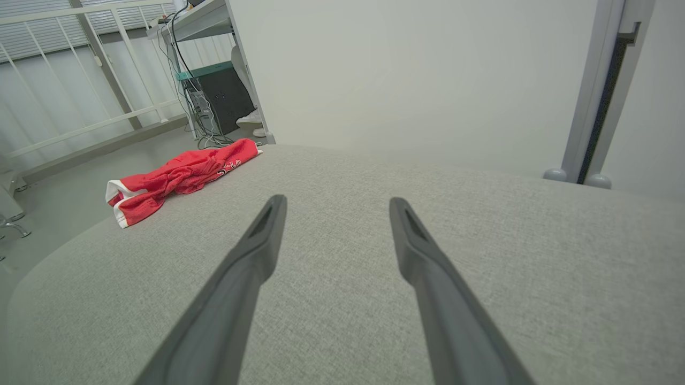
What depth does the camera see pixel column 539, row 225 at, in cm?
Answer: 23 centimetres.
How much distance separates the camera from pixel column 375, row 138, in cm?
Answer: 77 centimetres.
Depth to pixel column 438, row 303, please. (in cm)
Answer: 7 centimetres.
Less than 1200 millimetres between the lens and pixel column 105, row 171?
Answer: No.
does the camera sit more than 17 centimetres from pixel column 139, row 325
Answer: Yes.
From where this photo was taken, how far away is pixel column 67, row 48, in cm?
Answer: 208 centimetres.
